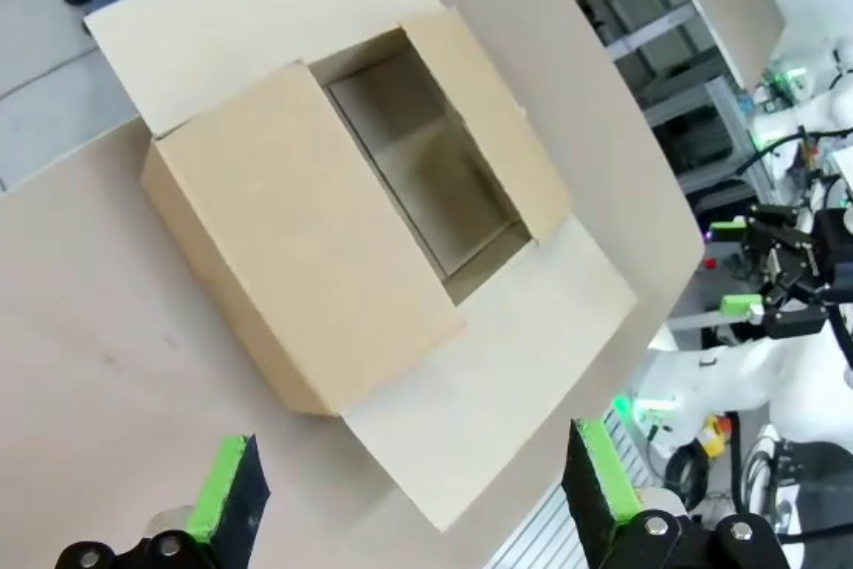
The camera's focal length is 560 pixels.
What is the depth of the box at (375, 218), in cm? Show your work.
True span ≈ 23.4 cm
Opposite edges: (281, 68), (448, 335)
Span in pixels = sqrt((448 - 281)^2 + (335 - 68)^2) = 315 px
Distance from the camera = focal length * true span / span in pixels = 560 * 23.4 / 315 = 41.6 cm
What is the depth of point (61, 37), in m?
1.266
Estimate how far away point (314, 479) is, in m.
0.501
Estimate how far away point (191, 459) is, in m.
0.452
